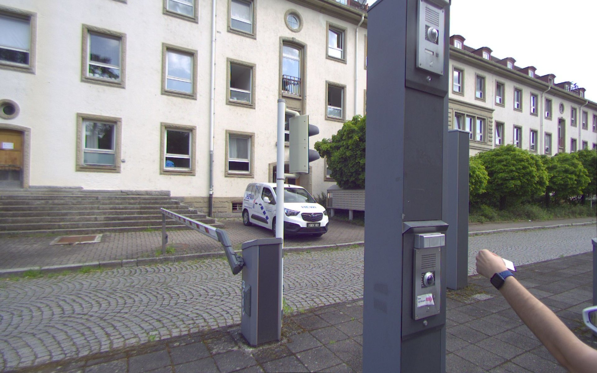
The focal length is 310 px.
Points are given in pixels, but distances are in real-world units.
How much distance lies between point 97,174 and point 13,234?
440 centimetres

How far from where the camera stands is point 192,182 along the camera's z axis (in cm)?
1449

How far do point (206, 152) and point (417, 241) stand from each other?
10.2m

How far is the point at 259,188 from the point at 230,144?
5374 millimetres

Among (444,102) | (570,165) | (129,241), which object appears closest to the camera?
(444,102)

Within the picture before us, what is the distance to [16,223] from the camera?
8.93m

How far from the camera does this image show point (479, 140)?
25.7 meters

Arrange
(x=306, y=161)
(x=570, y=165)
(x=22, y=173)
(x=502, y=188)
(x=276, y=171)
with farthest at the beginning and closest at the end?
(x=570, y=165) → (x=502, y=188) → (x=22, y=173) → (x=306, y=161) → (x=276, y=171)

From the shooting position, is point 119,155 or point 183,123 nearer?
point 119,155

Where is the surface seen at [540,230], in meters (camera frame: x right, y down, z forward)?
(10.46, 1.76, 13.38)

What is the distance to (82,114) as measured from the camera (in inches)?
486

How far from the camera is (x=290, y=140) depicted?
3158mm

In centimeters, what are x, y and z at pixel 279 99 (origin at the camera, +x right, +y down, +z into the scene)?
(-20, -85, 301)

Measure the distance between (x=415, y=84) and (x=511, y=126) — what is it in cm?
3343

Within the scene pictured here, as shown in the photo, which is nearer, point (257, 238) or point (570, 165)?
point (257, 238)

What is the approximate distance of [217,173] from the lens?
15068mm

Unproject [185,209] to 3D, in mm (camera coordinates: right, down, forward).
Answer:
(-4440, 762, 11749)

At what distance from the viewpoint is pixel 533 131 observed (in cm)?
3042

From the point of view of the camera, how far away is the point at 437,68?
1.26 metres

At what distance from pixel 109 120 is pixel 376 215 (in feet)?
41.1

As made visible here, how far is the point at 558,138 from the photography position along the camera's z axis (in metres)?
33.4

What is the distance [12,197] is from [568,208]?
3205cm

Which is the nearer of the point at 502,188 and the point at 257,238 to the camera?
the point at 257,238
